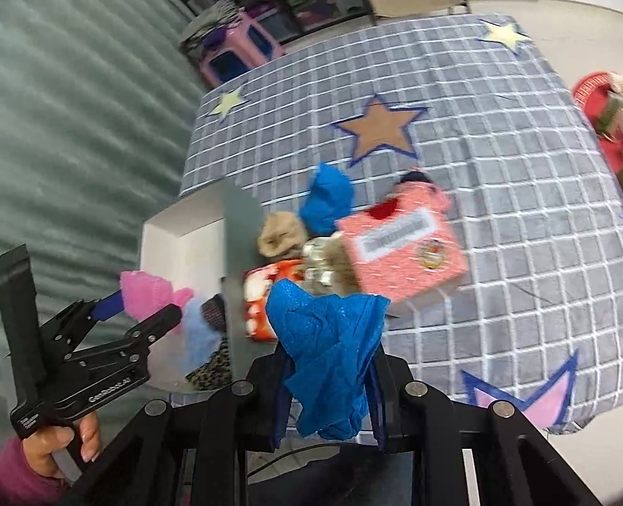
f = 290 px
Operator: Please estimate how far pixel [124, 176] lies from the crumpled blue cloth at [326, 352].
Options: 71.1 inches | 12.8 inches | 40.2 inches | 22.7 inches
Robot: 40.2 inches
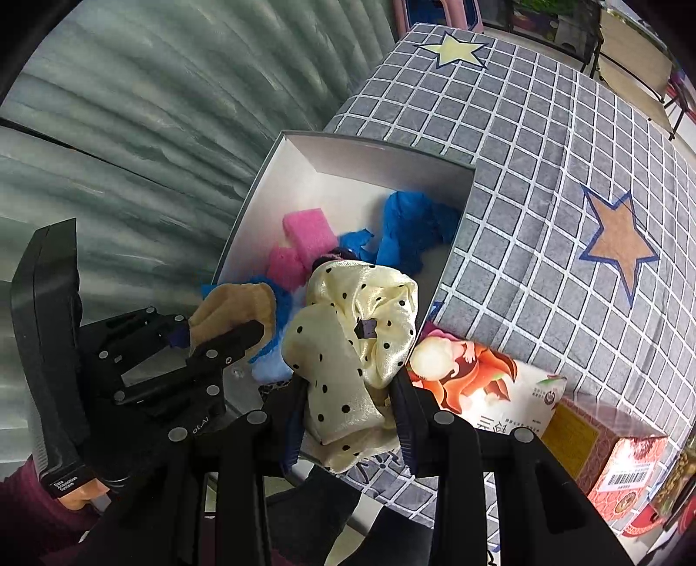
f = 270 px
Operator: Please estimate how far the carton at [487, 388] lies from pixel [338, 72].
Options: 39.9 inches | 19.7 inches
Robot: 39.9 inches
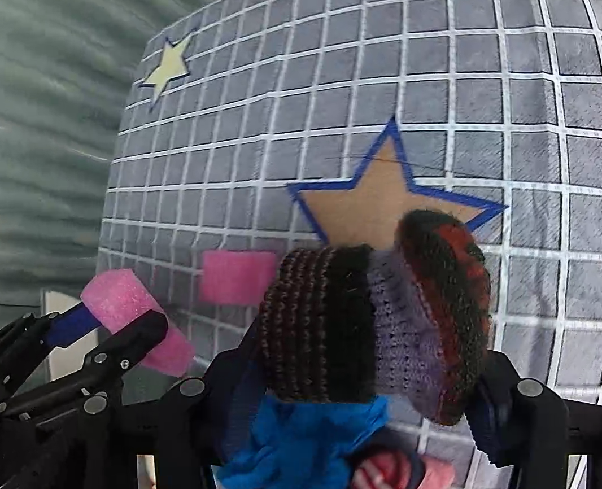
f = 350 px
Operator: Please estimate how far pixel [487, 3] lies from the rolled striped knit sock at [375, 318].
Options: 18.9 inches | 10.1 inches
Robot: 10.1 inches
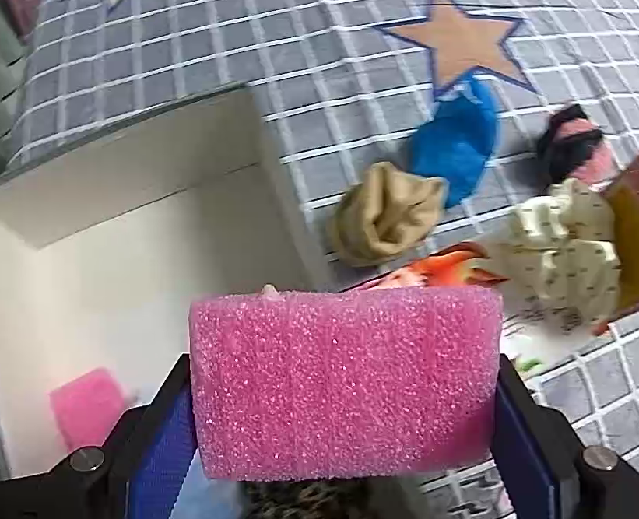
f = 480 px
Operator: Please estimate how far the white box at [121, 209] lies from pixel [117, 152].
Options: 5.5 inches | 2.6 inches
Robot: 2.6 inches
